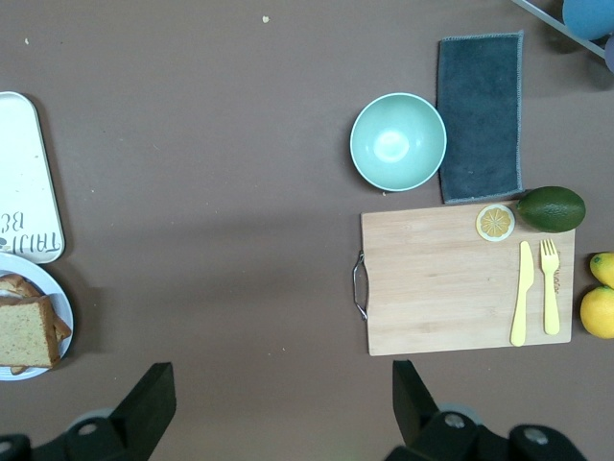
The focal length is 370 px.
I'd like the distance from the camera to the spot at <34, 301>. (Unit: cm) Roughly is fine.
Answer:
55cm.
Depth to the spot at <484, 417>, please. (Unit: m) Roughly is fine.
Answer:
Around 0.63m.
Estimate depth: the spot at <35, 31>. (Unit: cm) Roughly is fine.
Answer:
Looks like 54cm.
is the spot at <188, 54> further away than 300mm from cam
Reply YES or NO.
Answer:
YES
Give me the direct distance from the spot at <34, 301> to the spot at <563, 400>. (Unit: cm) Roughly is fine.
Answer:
My estimate is 87cm.
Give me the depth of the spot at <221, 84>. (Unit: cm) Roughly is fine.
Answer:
55cm or so.
